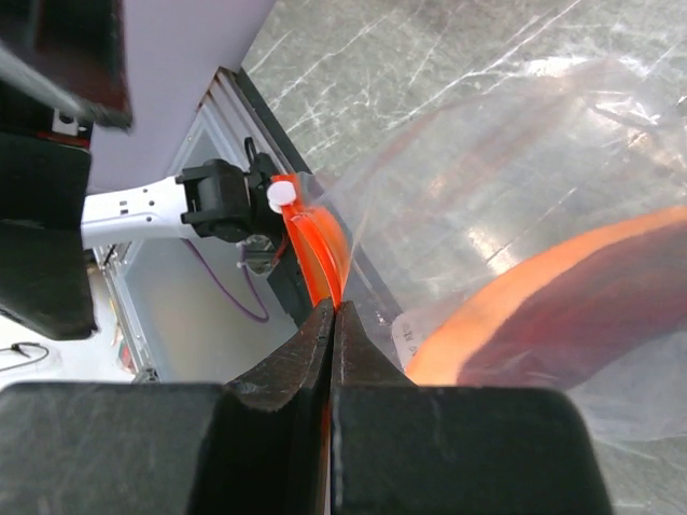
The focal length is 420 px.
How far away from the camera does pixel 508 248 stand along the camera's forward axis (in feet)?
1.308

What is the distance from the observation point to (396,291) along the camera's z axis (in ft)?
1.576

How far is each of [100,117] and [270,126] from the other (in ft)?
1.777

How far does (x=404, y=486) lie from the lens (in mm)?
29

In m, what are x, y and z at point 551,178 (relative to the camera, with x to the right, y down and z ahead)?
(0.187, -0.071, 0.374)

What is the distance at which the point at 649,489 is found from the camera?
32.5 centimetres

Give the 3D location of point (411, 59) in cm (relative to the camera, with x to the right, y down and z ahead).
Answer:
(7.7, -22.2, 47.1)

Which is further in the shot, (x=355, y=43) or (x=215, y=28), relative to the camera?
(x=215, y=28)

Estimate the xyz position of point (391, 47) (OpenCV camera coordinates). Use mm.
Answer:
(56, -244, 489)

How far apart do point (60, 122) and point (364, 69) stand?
400 mm

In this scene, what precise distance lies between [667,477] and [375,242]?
0.336 meters

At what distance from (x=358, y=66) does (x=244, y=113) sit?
0.728 feet

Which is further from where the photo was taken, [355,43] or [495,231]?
[355,43]

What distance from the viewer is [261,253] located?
614mm

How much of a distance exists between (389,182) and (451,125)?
94 millimetres

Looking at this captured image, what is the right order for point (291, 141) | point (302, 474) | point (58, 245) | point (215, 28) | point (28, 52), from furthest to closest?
1. point (215, 28)
2. point (291, 141)
3. point (58, 245)
4. point (28, 52)
5. point (302, 474)

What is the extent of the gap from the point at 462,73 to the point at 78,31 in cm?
38.1

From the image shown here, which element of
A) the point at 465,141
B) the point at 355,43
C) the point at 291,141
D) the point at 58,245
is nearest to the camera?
the point at 58,245

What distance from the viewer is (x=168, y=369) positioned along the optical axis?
805mm

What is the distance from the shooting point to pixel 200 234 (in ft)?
1.619

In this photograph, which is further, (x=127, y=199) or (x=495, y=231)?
(x=127, y=199)

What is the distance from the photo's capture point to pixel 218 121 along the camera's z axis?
0.707 m

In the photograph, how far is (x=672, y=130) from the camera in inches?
12.53
